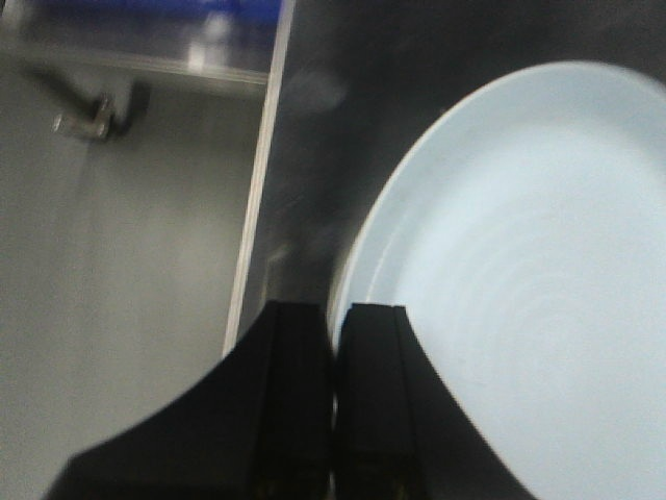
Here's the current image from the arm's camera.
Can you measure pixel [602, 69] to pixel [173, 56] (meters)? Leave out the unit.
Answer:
0.567
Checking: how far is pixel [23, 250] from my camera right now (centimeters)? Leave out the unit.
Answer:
103.8
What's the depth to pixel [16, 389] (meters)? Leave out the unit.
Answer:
0.992
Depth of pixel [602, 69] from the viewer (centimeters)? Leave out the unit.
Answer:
17.2
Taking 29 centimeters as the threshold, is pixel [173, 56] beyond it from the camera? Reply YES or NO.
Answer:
YES
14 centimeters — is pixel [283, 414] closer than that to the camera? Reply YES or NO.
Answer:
YES
